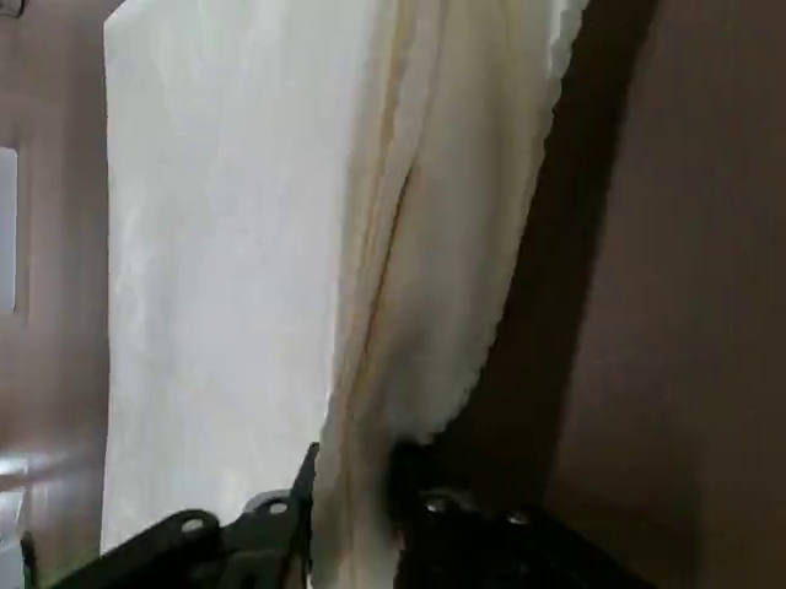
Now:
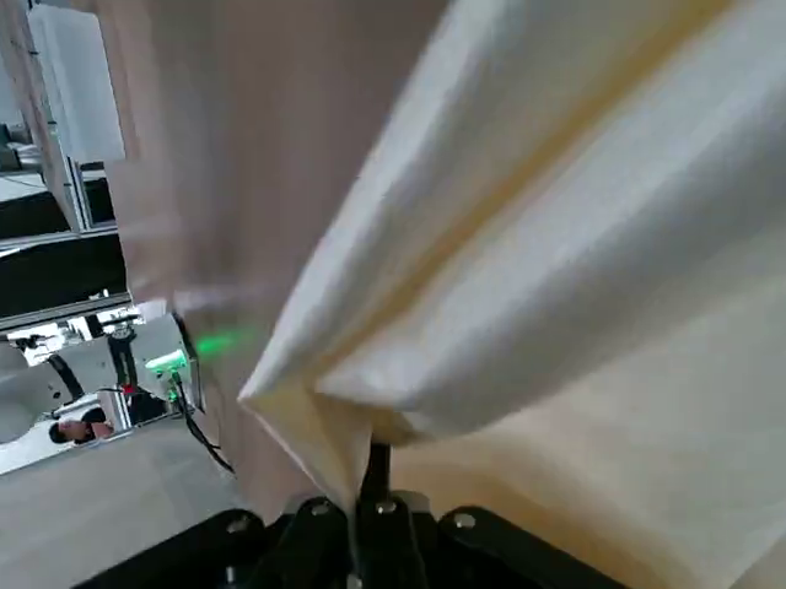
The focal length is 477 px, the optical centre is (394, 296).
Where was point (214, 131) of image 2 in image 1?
[105, 299]
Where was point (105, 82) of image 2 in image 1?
[4, 220]
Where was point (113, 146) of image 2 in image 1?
out of view
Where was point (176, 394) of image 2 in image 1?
out of view
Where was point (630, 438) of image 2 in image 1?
out of view
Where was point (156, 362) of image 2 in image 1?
out of view
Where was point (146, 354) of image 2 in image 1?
out of view
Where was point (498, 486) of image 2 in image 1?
out of view
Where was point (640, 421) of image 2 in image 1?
out of view
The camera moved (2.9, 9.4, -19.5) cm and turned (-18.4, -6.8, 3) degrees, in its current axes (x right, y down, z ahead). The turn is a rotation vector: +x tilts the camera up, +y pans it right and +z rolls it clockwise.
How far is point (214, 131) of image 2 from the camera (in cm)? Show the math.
Same point in image 1: (105, 299)
Lens distortion: small
Without the rotation = (105, 299) rotated by (18.4, 6.8, -3) degrees = (164, 159)
Shift in x = 164 - 214 = -50 px
Pixels from centre = 164 - 394 = -230 px
Depth = (focal length * move right - pixels from centre * move ahead) / shift = (477 * 2.9 - (-230) * (-19.5)) / (-50) = (1383.3 - 4485) / (-50) = -3101.7 / (-50) = 62.0 cm
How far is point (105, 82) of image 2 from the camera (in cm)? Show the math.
Same point in image 1: (4, 220)
Lens distortion: small
Without the rotation = (4, 220) rotated by (18.4, 6.8, -3) degrees = (51, 84)
Shift in x = 51 - 105 = -54 px
Pixels from centre = 51 - 394 = -343 px
Depth = (focal length * move right - pixels from centre * move ahead) / shift = (477 * 2.9 - (-343) * (-19.5)) / (-54) = (1383.3 - 6688.5) / (-54) = -5305.2 / (-54) = 98.2 cm
